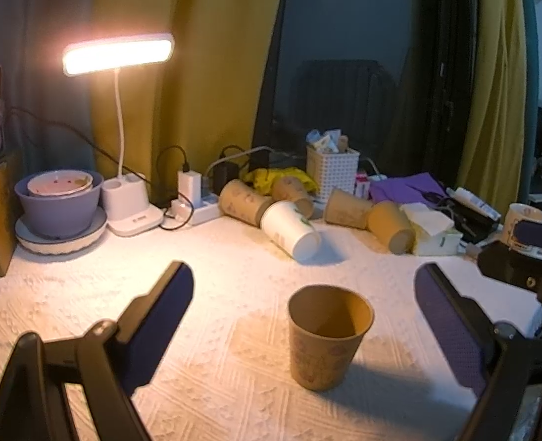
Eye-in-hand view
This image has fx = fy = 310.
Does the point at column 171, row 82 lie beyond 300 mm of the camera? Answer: Yes
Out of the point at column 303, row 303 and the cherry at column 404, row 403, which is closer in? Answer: I don't see the cherry anywhere in the frame.
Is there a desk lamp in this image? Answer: Yes
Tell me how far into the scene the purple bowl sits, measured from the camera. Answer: It's roughly 359 mm from the lens.
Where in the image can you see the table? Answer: column 255, row 420
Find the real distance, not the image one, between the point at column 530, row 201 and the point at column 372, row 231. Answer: It's about 979 mm.
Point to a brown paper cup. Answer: column 329, row 343
